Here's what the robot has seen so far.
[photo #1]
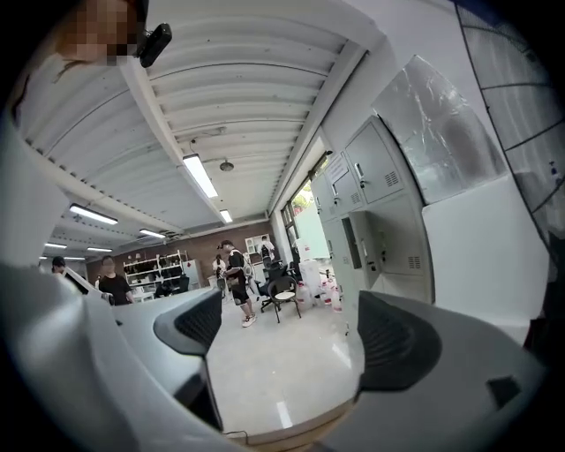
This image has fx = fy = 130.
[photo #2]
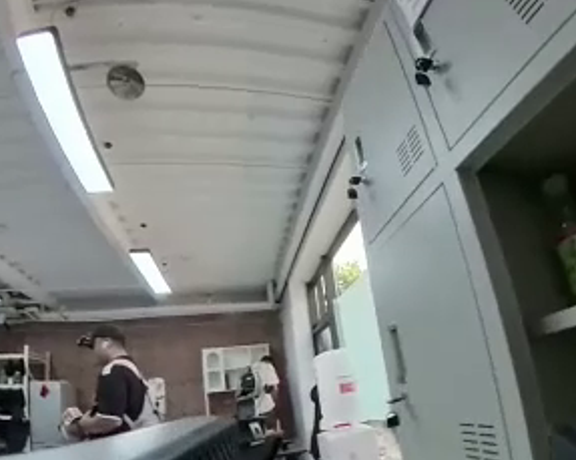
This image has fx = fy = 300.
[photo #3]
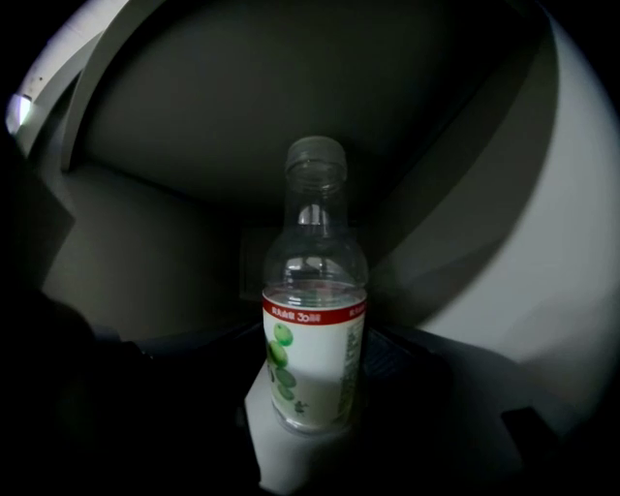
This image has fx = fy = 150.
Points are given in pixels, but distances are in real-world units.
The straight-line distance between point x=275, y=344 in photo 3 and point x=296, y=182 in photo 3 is 91 mm.
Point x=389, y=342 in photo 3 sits 56 mm from the camera.
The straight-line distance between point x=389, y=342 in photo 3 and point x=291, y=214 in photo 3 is 84 mm.
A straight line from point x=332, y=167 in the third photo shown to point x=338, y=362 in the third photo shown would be 108 mm long.
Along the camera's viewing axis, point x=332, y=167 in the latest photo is 82 mm out.
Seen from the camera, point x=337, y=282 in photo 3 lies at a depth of 68 mm.
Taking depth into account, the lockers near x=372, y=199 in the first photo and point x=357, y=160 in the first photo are 271 mm apart.
